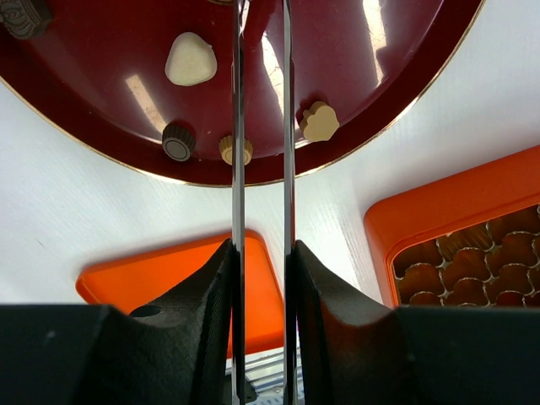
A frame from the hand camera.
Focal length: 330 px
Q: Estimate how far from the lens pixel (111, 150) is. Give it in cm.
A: It's about 22.5 centimetres away.
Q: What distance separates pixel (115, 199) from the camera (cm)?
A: About 27.3 centimetres.
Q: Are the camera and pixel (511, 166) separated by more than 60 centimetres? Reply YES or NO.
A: NO
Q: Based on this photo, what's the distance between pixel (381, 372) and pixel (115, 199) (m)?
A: That's roughly 0.272 metres.
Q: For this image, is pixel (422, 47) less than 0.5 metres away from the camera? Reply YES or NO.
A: YES
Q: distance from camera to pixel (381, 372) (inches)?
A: 1.7 inches from the camera.
